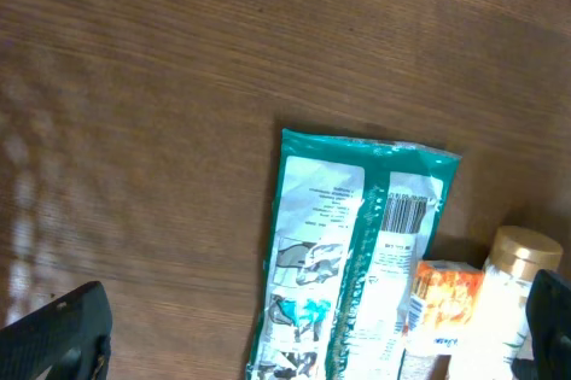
- the barcode @ (407, 206) ahead of fingertips along the tool axis: 18.8cm
- the green-and-white plastic packet @ (361, 187) separation from fingertips: 20.3cm
- lateral correction for the barcode @ (407, 206): right
